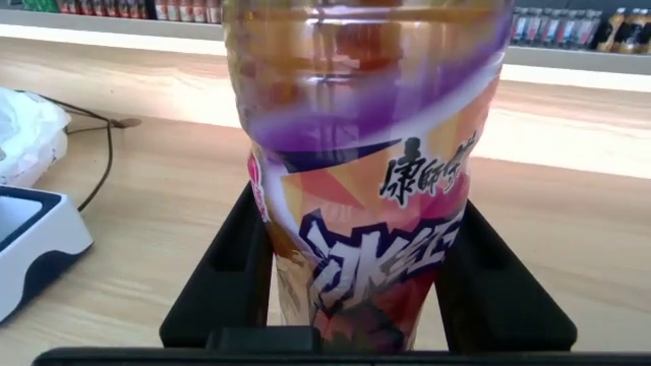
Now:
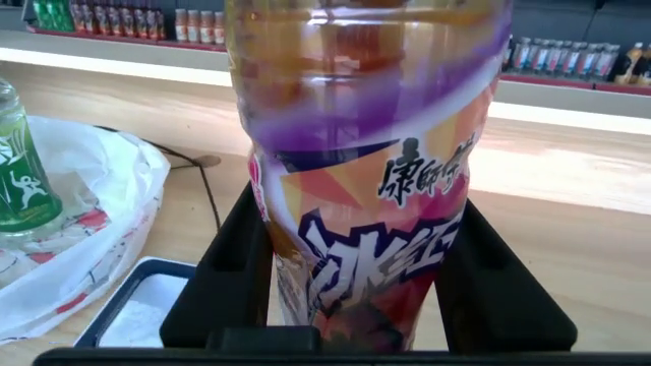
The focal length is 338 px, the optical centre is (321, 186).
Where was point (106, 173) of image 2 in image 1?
[15, 129]
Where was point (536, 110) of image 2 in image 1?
hidden
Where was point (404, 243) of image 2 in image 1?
on the gripper
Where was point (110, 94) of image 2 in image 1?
[40, 62]
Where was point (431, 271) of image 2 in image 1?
on the gripper
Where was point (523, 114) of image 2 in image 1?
hidden
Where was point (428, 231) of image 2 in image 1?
on the gripper
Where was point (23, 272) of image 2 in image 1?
out of view
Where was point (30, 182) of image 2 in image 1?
out of view
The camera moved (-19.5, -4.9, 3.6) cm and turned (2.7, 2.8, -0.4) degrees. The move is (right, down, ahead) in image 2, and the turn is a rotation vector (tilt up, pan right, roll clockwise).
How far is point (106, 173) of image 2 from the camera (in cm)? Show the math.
Same point in image 1: (15, 129)
Lens distortion: small
Without the rotation = (15, 129) rotated by (-2.7, -2.8, 0.4) degrees = (-14, 141)
Parallax in x = -14 - 106 = -120 px
Pixels from centre = -14 - 321 = -335 px
Depth = (focal length * move right - pixels from centre * move ahead) / parallax = (338 * (-19.5) - (-335) * 3.6) / (-120) = (-6591 - (-1206)) / (-120) = -5385 / (-120) = 44.9 cm
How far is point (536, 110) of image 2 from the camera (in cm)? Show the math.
Same point in image 1: hidden, so can't triangulate
Depth ~ 37.6 cm
